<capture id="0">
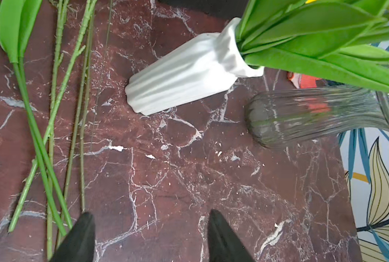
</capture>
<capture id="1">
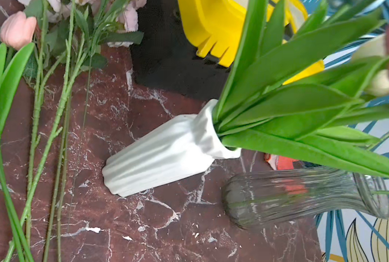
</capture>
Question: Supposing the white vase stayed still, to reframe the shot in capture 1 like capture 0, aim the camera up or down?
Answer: Down

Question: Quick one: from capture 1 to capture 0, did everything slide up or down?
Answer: Up

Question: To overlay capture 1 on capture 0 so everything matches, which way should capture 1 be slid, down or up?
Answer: Up

